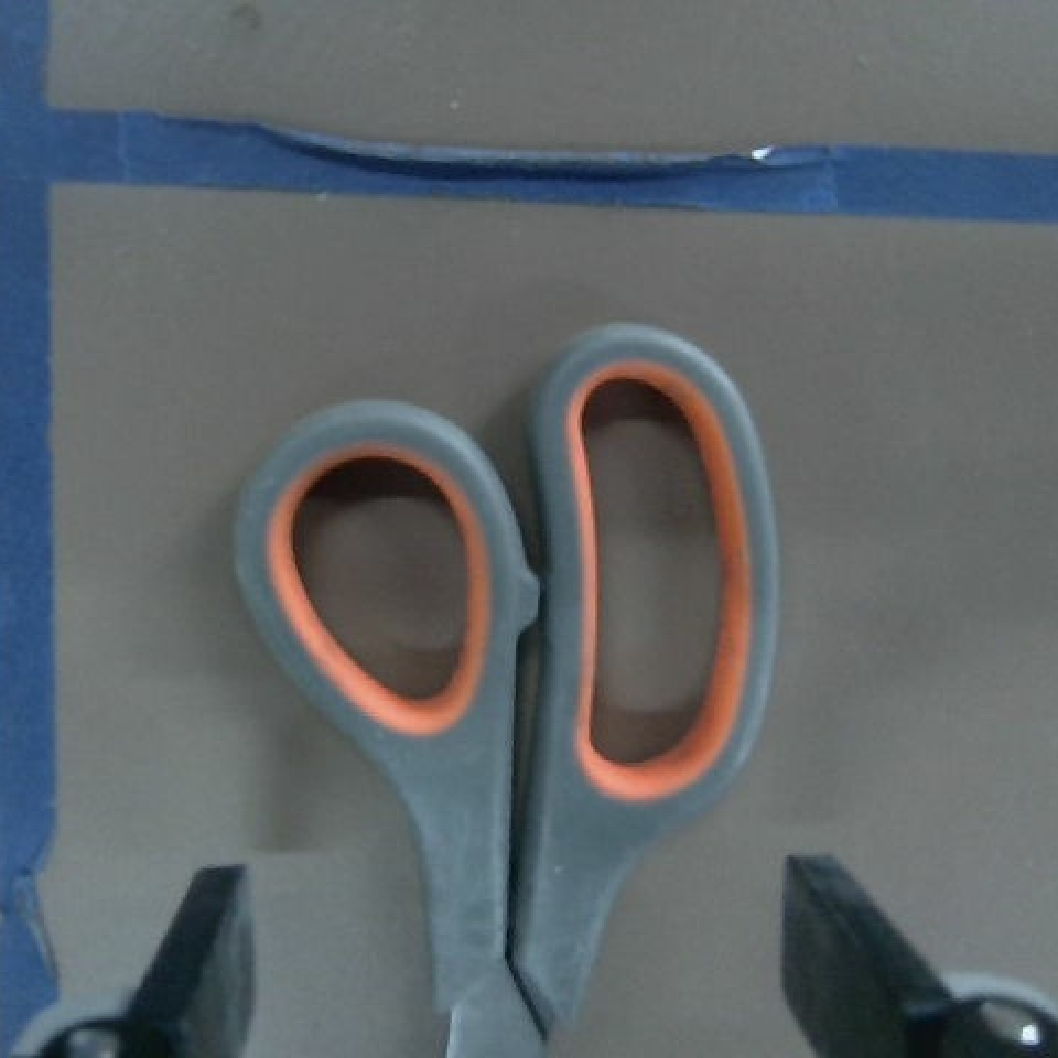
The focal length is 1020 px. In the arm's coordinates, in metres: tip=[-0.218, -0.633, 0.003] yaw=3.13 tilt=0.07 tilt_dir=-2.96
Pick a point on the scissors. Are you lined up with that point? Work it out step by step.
Scissors: pixel (523, 893)
Spot straight below the gripper: (513, 901)
Error right in the picture ≈ 0.001 m
Error up in the picture ≈ 0.004 m
Picture right, in the arm's axes = (cos(yaw), sin(yaw)) = (cos(3.13), sin(3.13)) = (-1.000, 0.012)
Picture up, in the arm's axes = (-sin(yaw), cos(yaw)) = (-0.012, -1.000)
Move = error right × picture right + error up × picture up = 0.001 × (-1.000, 0.012) + 0.004 × (-0.012, -1.000) = (-0.001, -0.004) m
New position = tip + move = (-0.218, -0.633) + (-0.001, -0.004) = (-0.219, -0.637) m
Distance to move = √((-0.001)² + (-0.004)²) = 0.004 m
Lined up (within 0.02 m)? 0.004 < 0.02, so yes
